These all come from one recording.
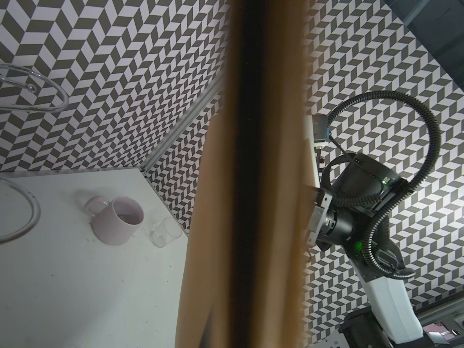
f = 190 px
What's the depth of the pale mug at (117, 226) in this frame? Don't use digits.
forty-nine centimetres

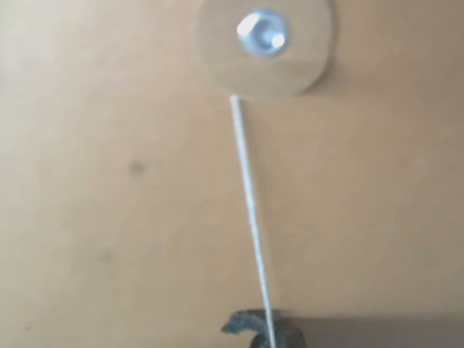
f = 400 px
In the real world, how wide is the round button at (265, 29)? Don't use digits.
one centimetre

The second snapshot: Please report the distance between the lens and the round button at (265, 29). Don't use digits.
eight centimetres

